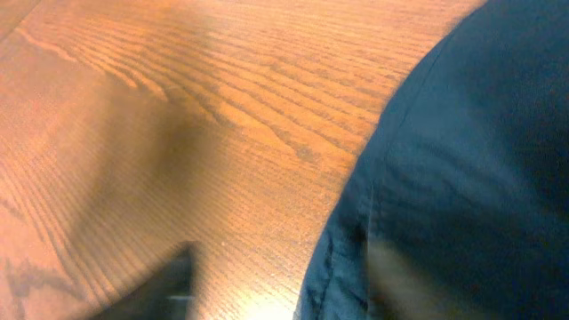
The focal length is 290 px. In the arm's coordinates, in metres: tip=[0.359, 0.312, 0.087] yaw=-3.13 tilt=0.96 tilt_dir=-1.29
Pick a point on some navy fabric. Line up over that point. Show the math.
Navy fabric: pixel (455, 192)
Where the gripper would land: (335, 284)
Error right in the image ≈ 0.074 m
Error up in the image ≈ 0.046 m
Image right, in the arm's axes = (cos(yaw), sin(yaw)) = (cos(-3.13), sin(-3.13)) = (-1.000, -0.012)
Image up, in the arm's axes = (-sin(yaw), cos(yaw)) = (0.012, -1.000)
Move = error right × image right + error up × image up = 0.074 × (-1.000, -0.012) + 0.046 × (0.012, -1.000) = (-0.073, -0.047) m
Goal = tip + move = (0.359, 0.312) + (-0.073, -0.047) = (0.286, 0.265) m
Distance to move = √((-0.073)² + (-0.047)²) = 0.087 m
Lined up before the move (within 0.02 m)? 0.087 ≥ 0.02, so no
